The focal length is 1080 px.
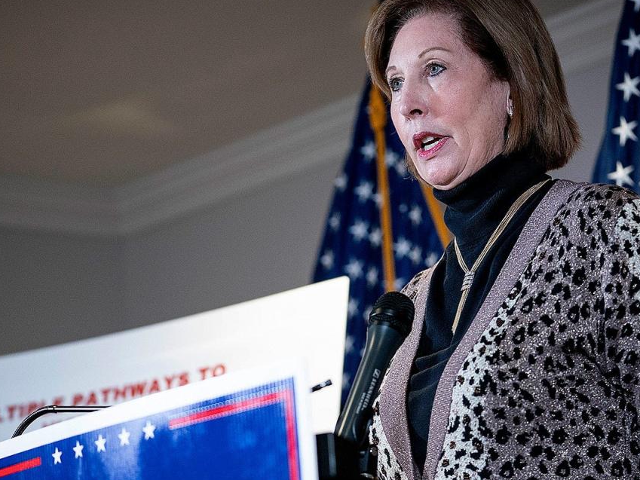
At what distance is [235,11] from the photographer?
405 centimetres

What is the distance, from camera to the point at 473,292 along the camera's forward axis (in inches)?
56.7

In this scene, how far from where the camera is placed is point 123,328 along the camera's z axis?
6010 millimetres

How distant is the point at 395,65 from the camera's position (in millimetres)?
1619

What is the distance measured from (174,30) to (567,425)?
127 inches

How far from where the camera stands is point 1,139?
508 centimetres

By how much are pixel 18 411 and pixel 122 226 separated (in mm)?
2107

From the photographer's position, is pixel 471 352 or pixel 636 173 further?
pixel 636 173

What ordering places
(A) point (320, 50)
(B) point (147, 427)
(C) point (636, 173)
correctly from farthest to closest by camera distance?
(A) point (320, 50)
(C) point (636, 173)
(B) point (147, 427)

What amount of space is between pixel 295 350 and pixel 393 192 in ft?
2.54

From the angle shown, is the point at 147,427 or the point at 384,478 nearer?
the point at 147,427

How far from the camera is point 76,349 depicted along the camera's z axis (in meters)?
4.09

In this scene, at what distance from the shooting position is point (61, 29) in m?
4.12

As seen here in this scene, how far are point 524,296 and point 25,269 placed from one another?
4768 millimetres

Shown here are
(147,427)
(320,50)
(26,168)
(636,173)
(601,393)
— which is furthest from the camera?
(26,168)

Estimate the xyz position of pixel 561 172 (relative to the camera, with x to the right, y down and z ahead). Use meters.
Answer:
(0.94, -0.27, 4.16)

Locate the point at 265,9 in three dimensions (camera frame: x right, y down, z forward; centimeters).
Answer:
(-20, -86, 404)

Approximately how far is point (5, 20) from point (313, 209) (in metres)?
1.74

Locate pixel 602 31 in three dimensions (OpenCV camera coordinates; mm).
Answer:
(1106, -817, 4174)

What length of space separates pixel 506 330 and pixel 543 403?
99 millimetres

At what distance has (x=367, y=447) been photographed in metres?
1.03

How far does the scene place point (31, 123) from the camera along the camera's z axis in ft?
16.2

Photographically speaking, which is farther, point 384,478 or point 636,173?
point 636,173
